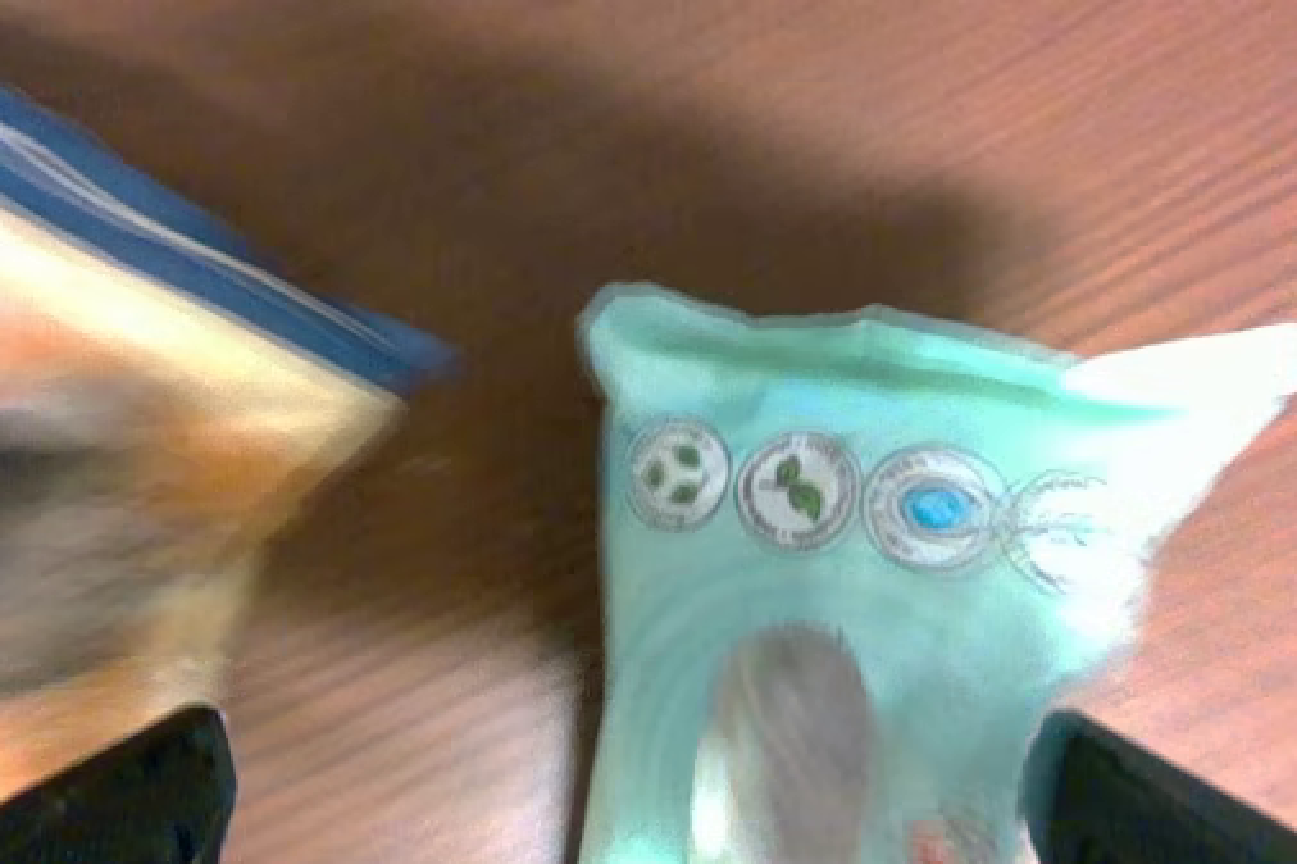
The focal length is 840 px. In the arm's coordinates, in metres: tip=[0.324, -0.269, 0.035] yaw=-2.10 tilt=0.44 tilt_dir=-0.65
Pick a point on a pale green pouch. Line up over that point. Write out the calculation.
Pale green pouch: pixel (806, 473)
Where the gripper would land: (600, 672)
Error right in the picture ≈ 0.025 m
Error up in the picture ≈ 0.032 m
Picture right, in the arm's axes = (cos(yaw), sin(yaw)) = (cos(-2.10), sin(-2.10)) = (-0.505, -0.863)
Picture up, in the arm's axes = (-sin(yaw), cos(yaw)) = (0.863, -0.505)
Move = error right × picture right + error up × picture up = 0.025 × (-0.505, -0.863) + 0.032 × (0.863, -0.505) = (0.015, -0.038) m
Target = tip + move = (0.324, -0.269) + (0.015, -0.038) = (0.339, -0.307) m
Distance to move = √(0.015² + (-0.038)²) = 0.041 m
Lined up to begin with (within 0.02 m)? 0.041 ≥ 0.02, so no
